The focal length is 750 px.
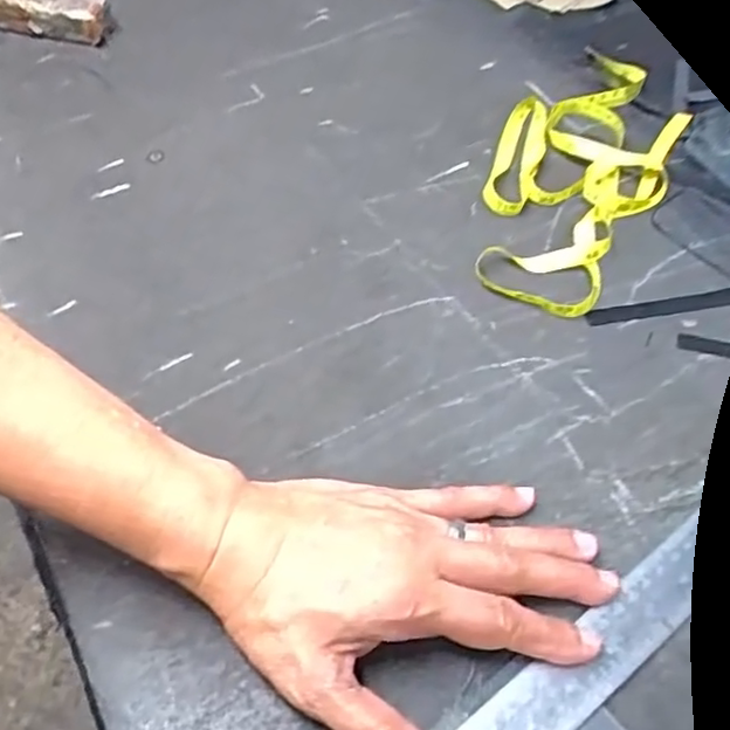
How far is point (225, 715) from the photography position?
0.314 metres

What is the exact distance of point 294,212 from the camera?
0.531 metres

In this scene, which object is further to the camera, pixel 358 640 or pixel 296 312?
pixel 296 312

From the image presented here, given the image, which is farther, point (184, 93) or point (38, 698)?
point (38, 698)

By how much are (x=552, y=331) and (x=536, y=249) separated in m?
0.070

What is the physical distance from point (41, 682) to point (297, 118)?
39.28 inches

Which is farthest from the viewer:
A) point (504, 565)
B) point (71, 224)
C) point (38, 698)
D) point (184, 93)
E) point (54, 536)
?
point (38, 698)

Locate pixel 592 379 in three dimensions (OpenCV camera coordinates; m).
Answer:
(0.131, 0.008, 0.429)

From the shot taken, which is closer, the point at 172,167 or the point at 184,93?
the point at 172,167

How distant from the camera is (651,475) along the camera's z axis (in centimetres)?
38.7

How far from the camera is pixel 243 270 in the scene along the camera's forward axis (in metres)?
0.493

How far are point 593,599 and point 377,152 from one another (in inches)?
14.60

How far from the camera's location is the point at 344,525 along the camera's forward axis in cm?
32.0

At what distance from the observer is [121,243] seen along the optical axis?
0.508 metres

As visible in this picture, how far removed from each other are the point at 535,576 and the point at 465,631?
0.043 meters

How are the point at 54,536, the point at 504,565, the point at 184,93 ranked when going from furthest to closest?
the point at 184,93
the point at 54,536
the point at 504,565

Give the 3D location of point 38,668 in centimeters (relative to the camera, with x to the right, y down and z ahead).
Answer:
(-51.5, 47.8, 117.7)

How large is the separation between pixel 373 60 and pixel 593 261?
0.300m

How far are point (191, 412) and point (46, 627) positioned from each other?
100.1cm

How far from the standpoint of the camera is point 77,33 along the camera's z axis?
2.198ft

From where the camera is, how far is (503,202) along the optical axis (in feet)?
1.695

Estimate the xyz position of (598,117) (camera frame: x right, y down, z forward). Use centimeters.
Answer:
(18.4, -19.5, 59.1)

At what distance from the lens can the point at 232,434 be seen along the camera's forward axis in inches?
15.91
